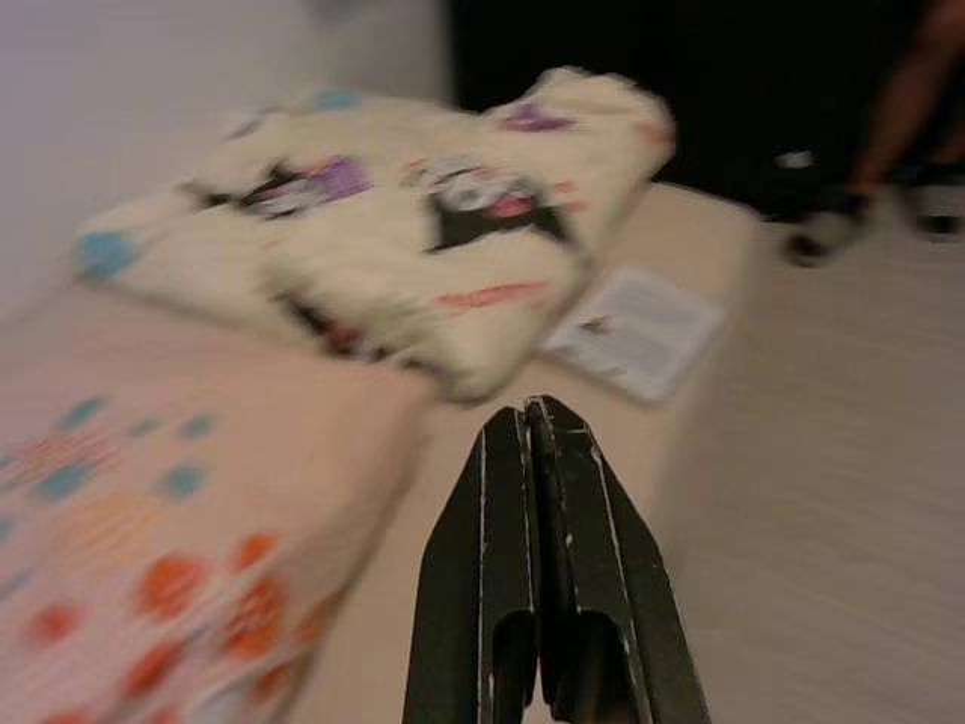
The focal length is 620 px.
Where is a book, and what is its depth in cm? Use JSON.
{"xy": [641, 331], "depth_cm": 77.5}
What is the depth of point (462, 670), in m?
0.064
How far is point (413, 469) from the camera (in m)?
0.614
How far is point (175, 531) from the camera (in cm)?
39.8
